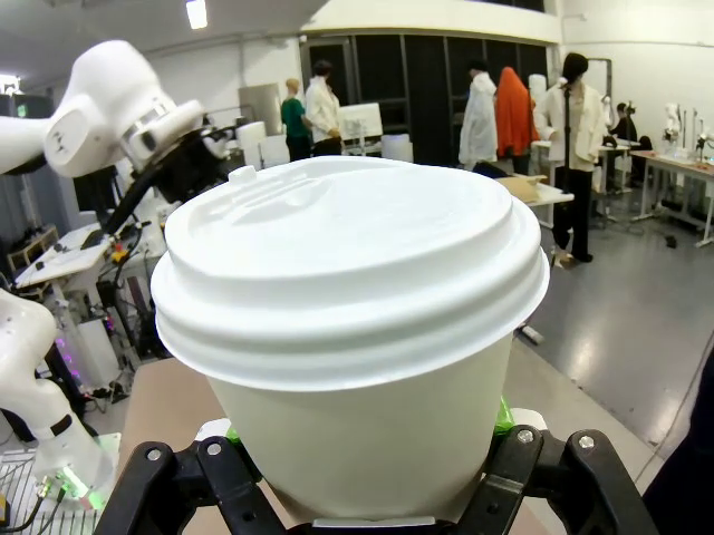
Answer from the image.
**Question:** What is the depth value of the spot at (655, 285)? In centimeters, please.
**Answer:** Somewhere near 268.1 centimeters.

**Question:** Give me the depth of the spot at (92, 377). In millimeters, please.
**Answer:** I'd estimate 2087 millimeters.

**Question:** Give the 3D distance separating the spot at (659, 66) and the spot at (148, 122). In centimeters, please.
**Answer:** Roughly 686.6 centimeters in a straight line.

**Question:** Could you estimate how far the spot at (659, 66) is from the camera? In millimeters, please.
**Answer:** Close to 4289 millimeters.

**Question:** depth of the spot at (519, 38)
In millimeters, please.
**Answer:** Its depth is about 6056 millimeters.

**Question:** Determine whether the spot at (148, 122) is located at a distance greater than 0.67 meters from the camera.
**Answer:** No

